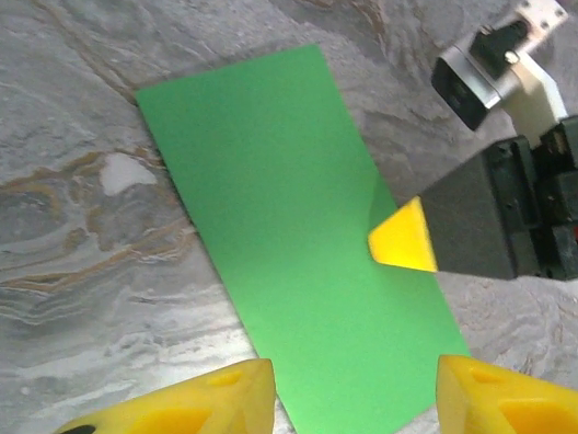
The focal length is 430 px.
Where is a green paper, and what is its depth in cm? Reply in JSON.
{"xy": [284, 193], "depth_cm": 22.9}
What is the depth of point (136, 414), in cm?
6.8
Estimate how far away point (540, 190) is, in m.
0.187
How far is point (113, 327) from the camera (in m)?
0.172
